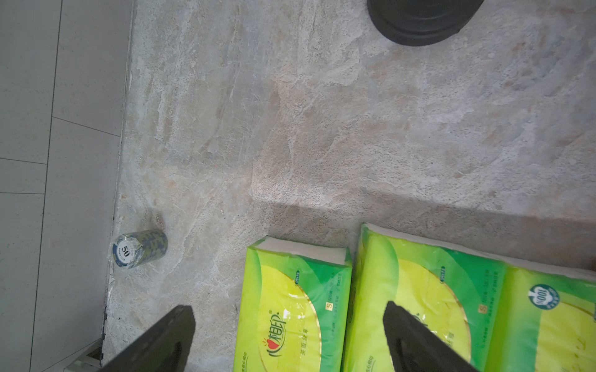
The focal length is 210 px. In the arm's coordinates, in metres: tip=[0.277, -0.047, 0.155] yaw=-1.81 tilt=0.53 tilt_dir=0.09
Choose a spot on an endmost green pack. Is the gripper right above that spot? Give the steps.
Endmost green pack: pixel (296, 275)
Going straight down, the gripper lands at: (308, 263)
Gap right in the picture ≈ -0.010 m
Gap up in the picture ≈ -0.010 m
Picture right, in the arm's axes = (cos(yaw), sin(yaw)) = (cos(-1.81), sin(-1.81)) = (-0.237, -0.972)
Picture up, in the arm's axes = (-sin(yaw), cos(yaw)) = (0.972, -0.237)
Move = gap right × picture right + gap up × picture up = -0.010 × (-0.237, -0.972) + (-0.010) × (0.972, -0.237) = (-0.007, 0.012) m
Target = tip + move = (0.277, -0.047) + (-0.007, 0.012) = (0.270, -0.035) m
Length of the move = √((-0.007)² + 0.012²) = 0.014 m
Lined up (within 0.02 m)? 0.014 < 0.02, so yes
